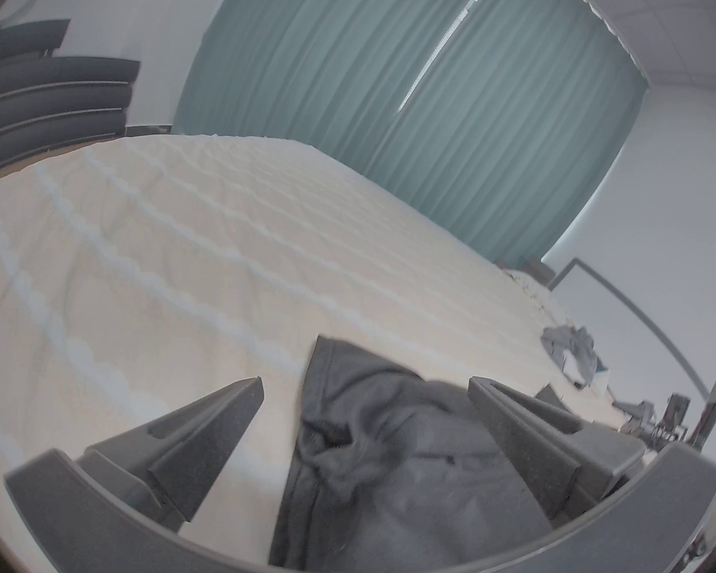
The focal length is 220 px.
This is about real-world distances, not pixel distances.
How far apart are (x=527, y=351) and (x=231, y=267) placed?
645 mm

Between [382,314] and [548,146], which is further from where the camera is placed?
[548,146]

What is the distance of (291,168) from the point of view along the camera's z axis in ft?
1.793

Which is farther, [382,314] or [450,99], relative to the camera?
[450,99]

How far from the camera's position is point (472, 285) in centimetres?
61.7

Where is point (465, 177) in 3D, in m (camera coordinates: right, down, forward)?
(0.764, -0.773, 1.389)

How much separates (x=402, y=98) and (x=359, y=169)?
569 mm

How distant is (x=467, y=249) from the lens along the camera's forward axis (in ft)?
3.759

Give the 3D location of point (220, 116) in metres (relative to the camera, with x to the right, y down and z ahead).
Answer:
(-1.059, -1.269, 1.262)

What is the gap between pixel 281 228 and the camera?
299 millimetres

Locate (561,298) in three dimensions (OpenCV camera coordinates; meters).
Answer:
(1.532, 0.114, 1.317)

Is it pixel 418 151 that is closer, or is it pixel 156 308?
pixel 156 308

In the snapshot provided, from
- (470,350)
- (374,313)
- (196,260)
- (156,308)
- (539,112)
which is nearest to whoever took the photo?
(156,308)

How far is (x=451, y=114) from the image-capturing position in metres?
1.170

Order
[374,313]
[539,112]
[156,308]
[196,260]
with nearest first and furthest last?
[156,308]
[196,260]
[374,313]
[539,112]

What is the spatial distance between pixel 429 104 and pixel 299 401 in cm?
169.5

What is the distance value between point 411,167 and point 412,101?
45.4cm

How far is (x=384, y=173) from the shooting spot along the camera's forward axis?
1.436 m

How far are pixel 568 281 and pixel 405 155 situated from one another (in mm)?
1558

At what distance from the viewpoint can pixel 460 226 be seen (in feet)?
5.222

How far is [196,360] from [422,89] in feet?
5.653

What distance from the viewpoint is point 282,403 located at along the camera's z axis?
0.442ft

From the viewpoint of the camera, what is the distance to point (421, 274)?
1.464 feet
